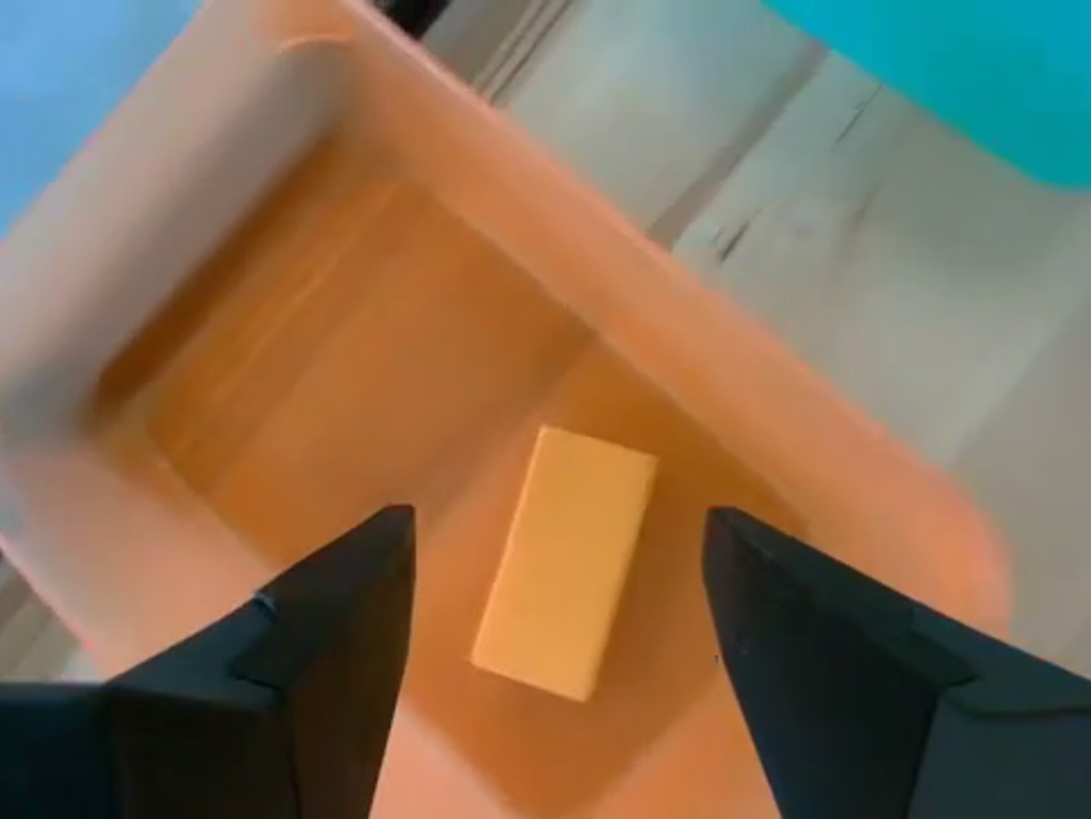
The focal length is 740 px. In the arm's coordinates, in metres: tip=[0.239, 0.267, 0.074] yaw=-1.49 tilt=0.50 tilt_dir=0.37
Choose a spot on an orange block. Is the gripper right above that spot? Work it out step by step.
Orange block: at (564, 560)
Going straight down, the gripper lands at: (593, 533)
Offset right in the picture ≈ -0.007 m
Offset up in the picture ≈ -0.006 m
Picture right, in the arm's axes = (cos(yaw), sin(yaw)) = (cos(-1.49), sin(-1.49)) = (0.081, -0.997)
Picture up, in the arm's axes = (-sin(yaw), cos(yaw)) = (0.997, 0.081)
Move = offset right * picture right + offset up * picture up = -0.007 * (0.081, -0.997) + (-0.006) * (0.997, 0.081) = (-0.007, 0.006) m
Goal = tip + move = (0.239, 0.267) + (-0.007, 0.006) = (0.232, 0.273) m
Distance to move = sqrt((-0.007)^2 + 0.006^2) = 0.009 m
Lined up (within 0.02 m)? 0.009 < 0.02, so yes
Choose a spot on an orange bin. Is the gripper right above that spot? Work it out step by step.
Orange bin: at (114, 296)
Going straight down, the gripper lands at: (593, 533)
Offset right in the picture ≈ -0.119 m
Offset up in the picture ≈ 0.060 m
Picture right, in the arm's axes = (cos(yaw), sin(yaw)) = (cos(-1.49), sin(-1.49)) = (0.081, -0.997)
Picture up, in the arm's axes = (-sin(yaw), cos(yaw)) = (0.997, 0.081)
Move = offset right * picture right + offset up * picture up = -0.119 * (0.081, -0.997) + 0.060 * (0.997, 0.081) = (0.050, 0.124) m
Goal = tip + move = (0.239, 0.267) + (0.050, 0.124) = (0.289, 0.391) m
Distance to move = sqrt(0.050^2 + 0.124^2) = 0.134 m
Lined up (within 0.02 m)? 0.134 >= 0.02, so no
